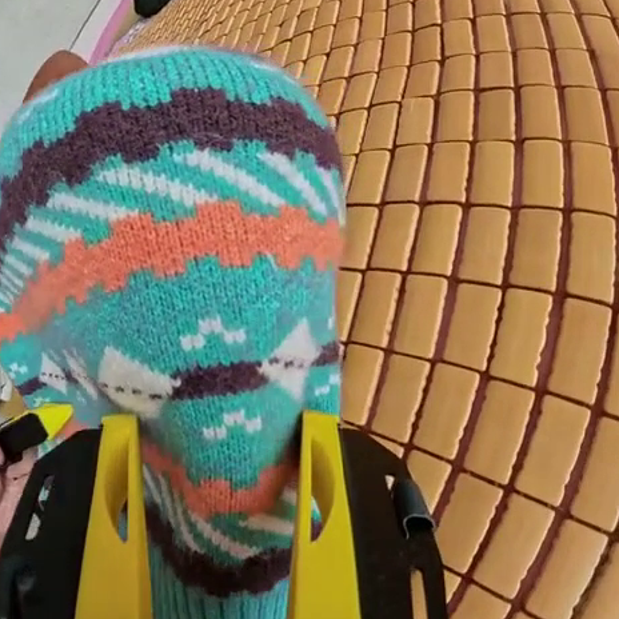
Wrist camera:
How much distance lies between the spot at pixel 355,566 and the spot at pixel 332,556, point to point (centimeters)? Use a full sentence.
A straight line from the spot at pixel 355,566 to the spot at pixel 332,556 would be 0.5 cm long.
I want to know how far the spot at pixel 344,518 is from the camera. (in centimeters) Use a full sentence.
In camera coordinates, the spot at pixel 344,518 has a depth of 7.5 cm.
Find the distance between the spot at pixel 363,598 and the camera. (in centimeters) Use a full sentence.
The range from the camera to the spot at pixel 363,598 is 5.8 cm.
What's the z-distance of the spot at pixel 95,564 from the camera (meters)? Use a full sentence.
The distance from the camera to the spot at pixel 95,564 is 0.051 m.
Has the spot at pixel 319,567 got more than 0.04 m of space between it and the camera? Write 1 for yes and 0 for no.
1
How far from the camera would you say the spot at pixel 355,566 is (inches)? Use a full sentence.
The camera is separated from the spot at pixel 355,566 by 2.5 in.
